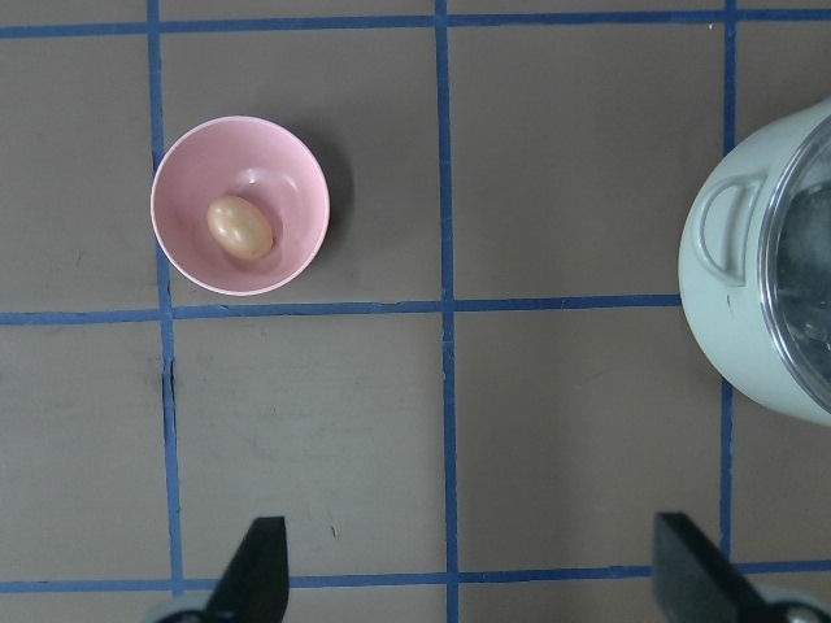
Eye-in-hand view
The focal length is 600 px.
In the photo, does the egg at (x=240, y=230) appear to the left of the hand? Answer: Yes
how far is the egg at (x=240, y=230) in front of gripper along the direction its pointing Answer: 33.0 cm
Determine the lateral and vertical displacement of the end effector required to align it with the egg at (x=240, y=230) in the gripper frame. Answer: 15.5 cm left, then 9.0 cm up
